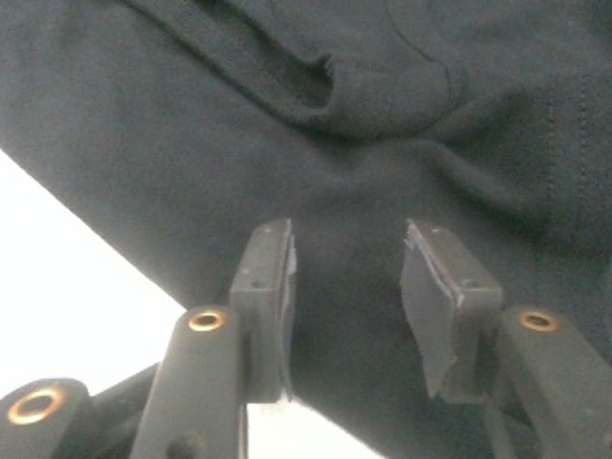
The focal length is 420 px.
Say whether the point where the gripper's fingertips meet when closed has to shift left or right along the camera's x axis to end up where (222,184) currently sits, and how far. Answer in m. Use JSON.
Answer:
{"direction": "left", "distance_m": 0.033}

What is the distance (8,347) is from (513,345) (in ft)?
0.37

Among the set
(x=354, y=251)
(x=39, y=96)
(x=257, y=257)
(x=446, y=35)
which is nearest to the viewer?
(x=257, y=257)

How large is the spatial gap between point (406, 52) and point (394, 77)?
0.077 ft

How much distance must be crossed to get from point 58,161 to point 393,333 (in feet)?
0.32

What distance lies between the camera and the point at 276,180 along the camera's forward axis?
11.4 centimetres

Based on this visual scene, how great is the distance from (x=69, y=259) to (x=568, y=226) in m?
0.13

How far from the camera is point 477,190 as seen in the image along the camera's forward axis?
11.0 centimetres

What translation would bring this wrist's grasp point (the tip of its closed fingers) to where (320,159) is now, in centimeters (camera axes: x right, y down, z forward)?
(-0.7, -2.7, 0.7)

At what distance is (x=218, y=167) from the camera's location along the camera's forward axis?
4.48 inches

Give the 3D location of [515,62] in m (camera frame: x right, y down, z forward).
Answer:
(0.076, -0.061, 0.149)

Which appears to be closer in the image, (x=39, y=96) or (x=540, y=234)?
(x=540, y=234)

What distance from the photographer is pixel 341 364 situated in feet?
0.31

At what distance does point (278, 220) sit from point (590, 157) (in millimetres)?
74

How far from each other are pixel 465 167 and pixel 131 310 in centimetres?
9.8

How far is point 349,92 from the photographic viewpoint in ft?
0.40

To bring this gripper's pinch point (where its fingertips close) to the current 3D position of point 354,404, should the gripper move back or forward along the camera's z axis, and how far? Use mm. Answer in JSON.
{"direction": "back", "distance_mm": 20}

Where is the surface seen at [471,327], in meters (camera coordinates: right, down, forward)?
(0.028, 0.016, 0.069)

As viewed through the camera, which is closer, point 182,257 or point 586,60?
point 182,257

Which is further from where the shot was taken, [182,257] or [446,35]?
[446,35]

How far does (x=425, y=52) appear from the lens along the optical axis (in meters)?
0.15

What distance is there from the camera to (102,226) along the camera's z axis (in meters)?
0.10

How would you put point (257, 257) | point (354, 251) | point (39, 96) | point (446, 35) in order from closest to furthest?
point (257, 257) → point (354, 251) → point (39, 96) → point (446, 35)

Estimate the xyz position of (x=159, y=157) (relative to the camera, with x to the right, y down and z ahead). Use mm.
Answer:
(-40, -20, 113)

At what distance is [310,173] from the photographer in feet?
0.38

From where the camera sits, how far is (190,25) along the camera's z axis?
0.474 ft

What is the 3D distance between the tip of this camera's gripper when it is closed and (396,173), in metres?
0.03
